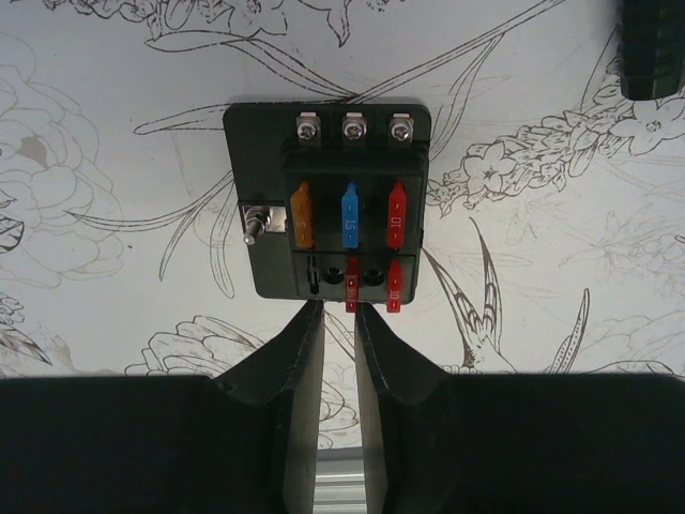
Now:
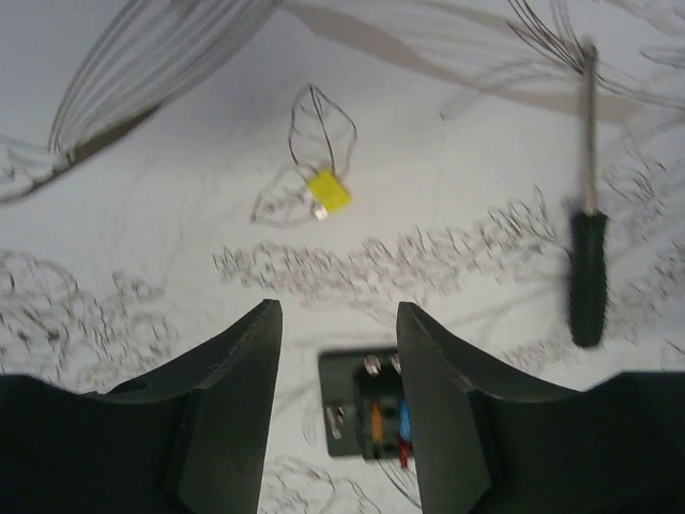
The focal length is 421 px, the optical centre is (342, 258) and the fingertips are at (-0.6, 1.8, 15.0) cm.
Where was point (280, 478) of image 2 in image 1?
[207, 346]
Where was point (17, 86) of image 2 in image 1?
out of view
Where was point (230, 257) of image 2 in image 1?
out of view
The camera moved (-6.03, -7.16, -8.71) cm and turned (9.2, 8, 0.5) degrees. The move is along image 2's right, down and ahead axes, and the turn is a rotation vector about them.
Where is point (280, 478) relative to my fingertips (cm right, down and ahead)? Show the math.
Match in image 1: (207, 346)
Lens distortion: small
Corrected for the turn = (207, 346) rotated by (-9.2, -8, -0.5) degrees = (131, 429)
Disparity in x = 131 - 280 = -149 px
Pixels from centre = 131 - 342 = -211 px
Depth = (focal length * move right - pixels from centre * move ahead) / disparity = (421 * (-6.03) - (-211) * (-8.71)) / (-149) = (-2538.63 - 1837.81) / (-149) = -4376.44 / (-149) = 29.4 cm
Right of the camera: about -4.4 cm
Down from the camera: about 15.5 cm
From the fingertips = (right, down, depth) - fingertips = (-4.4, 15.5, 29.4) - (-0.6, 1.8, 15.0) = (-3.8, 13.7, 14.4) cm
Between the fingers? no
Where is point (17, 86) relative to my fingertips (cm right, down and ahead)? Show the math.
Match in image 1: out of view, so can't triangulate
Depth: about 16.8 cm
Right of the camera: about -13.2 cm
Down from the camera: about -7.0 cm
From the fingertips = (right, down, depth) - fingertips = (-13.2, -7.0, 16.8) - (-0.6, 1.8, 15.0) = (-12.6, -8.8, 1.8) cm
Between the fingers? no
